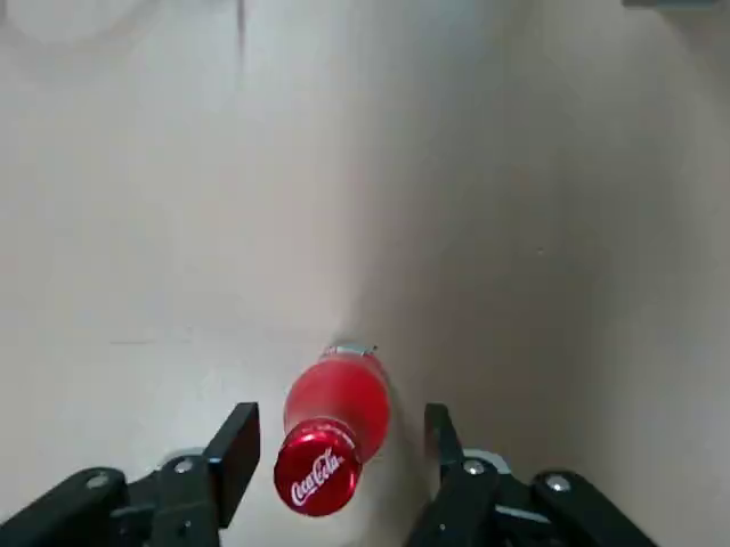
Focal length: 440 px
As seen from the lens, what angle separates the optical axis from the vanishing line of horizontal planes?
86 deg
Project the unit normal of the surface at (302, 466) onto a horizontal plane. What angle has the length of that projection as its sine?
2 deg
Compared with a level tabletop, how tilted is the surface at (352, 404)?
76 deg
